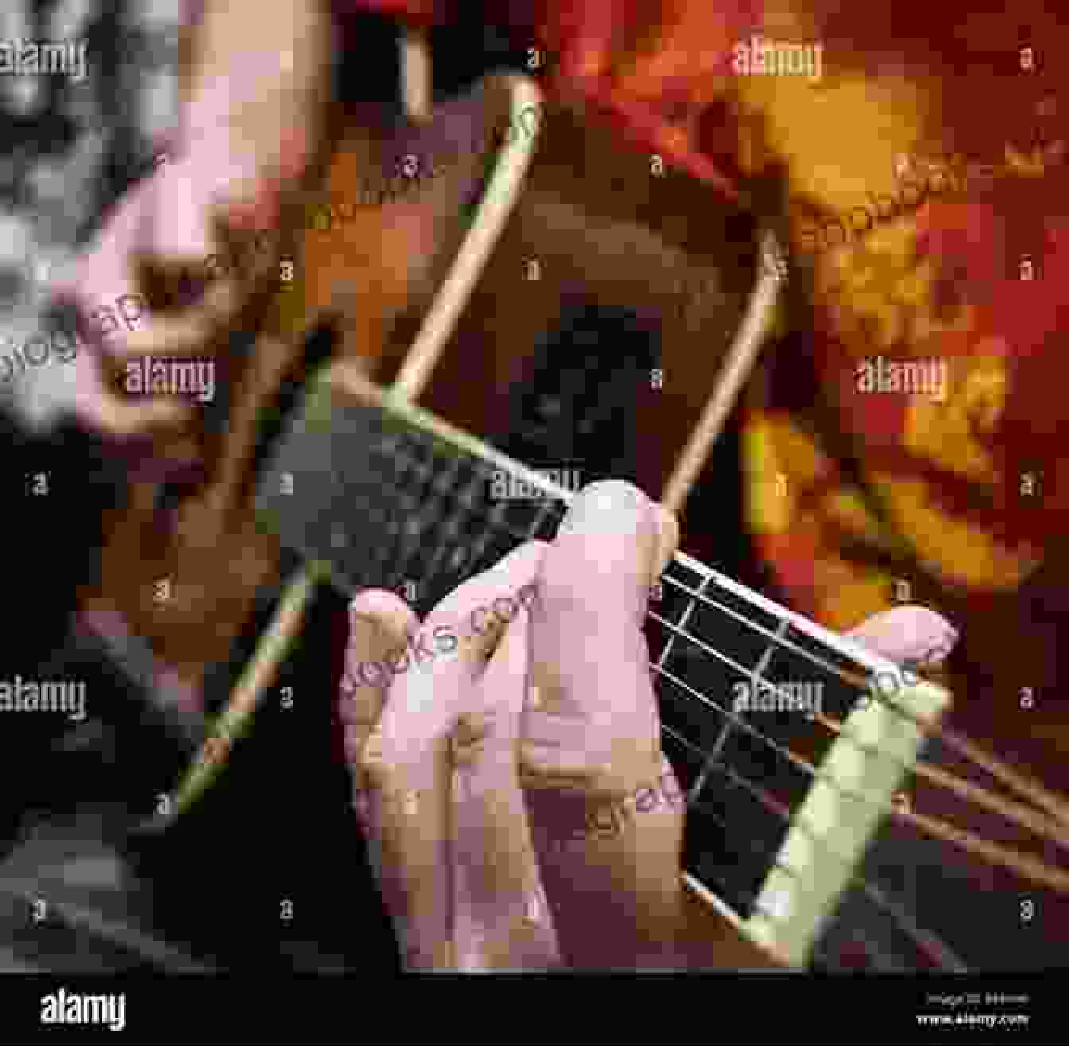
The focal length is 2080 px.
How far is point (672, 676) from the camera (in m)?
0.419
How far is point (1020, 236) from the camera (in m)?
0.490
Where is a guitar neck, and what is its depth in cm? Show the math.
Pixel: (697, 646)
Edge pixels: (301, 412), (874, 827)
Size in the image = √((874 - 301)² + (827 - 412)²) = 707 px
Physical size ≈ 14.0 cm
Depth = focal length · physical size / size in the image = 2080 · 14.0 / 707 = 41.2 cm
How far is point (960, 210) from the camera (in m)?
0.492
